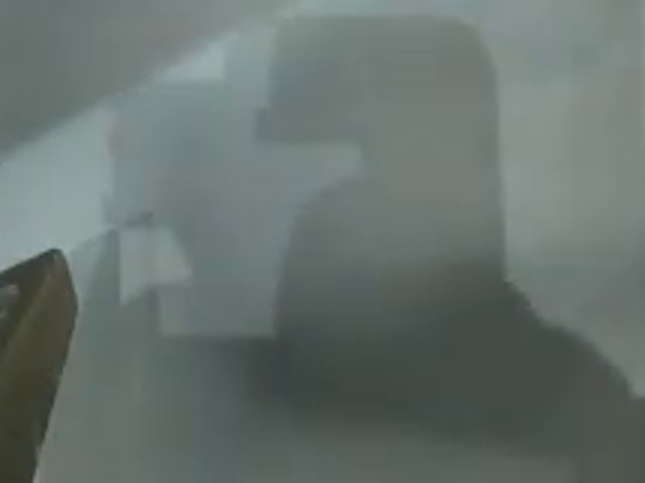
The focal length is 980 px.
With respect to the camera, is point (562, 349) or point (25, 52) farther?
point (25, 52)

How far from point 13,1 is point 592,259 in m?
0.11

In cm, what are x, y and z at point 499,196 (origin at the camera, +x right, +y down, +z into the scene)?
(3.0, -0.7, 16.6)

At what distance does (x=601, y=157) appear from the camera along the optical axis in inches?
6.52

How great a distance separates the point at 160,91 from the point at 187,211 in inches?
0.92

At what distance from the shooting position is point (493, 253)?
0.534 ft

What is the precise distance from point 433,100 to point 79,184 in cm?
6.3

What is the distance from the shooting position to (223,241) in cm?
16.9

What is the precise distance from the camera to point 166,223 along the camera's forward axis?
0.562ft

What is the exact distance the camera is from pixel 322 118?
17.4 cm

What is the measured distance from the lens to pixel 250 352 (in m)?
0.16

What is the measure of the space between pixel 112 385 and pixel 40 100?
0.05 m

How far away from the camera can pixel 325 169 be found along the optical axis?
0.17 m

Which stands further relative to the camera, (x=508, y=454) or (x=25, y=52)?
(x=25, y=52)

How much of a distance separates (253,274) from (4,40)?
6.5 centimetres

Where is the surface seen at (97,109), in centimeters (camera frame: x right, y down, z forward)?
(-3.9, -2.3, 18.0)

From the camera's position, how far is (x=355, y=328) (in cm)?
16.2

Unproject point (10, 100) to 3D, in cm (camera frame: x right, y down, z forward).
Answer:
(-5.5, -2.5, 18.2)

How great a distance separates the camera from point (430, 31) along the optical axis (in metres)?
0.18

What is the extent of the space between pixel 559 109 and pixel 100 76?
0.266 feet
